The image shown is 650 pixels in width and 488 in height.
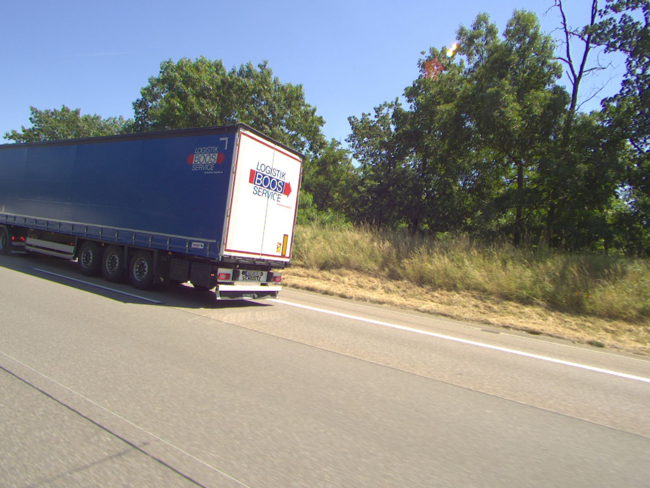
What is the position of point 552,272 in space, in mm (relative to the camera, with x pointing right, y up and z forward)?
(8311, -990, 14580)

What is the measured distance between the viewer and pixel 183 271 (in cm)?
969

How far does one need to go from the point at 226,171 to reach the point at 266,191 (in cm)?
114

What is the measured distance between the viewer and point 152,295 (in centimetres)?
980

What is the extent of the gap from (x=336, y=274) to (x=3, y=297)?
1191 centimetres

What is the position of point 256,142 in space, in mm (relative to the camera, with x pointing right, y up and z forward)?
(-1479, 2089, 8664)

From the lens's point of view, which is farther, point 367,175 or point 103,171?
point 367,175

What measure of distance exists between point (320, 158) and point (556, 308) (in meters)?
9.26

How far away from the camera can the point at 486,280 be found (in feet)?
48.7

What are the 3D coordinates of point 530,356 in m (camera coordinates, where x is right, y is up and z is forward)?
(4.33, -2.27, 8.38)

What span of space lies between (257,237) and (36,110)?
2168 inches

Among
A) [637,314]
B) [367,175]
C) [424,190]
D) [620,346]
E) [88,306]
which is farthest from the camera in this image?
[367,175]

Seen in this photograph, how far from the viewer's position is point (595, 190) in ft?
61.6

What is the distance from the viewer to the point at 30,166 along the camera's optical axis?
45.7ft

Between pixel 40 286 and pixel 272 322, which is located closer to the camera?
pixel 272 322

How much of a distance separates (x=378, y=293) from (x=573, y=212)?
1318 cm

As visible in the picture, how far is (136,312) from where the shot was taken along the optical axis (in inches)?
298

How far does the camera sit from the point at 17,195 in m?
14.3

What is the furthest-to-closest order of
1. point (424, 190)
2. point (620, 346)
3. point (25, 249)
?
point (424, 190), point (25, 249), point (620, 346)

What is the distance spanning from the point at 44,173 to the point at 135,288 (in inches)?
241

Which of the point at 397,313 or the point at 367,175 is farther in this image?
the point at 367,175

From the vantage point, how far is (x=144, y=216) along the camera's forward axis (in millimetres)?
10457

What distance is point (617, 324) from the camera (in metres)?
12.1
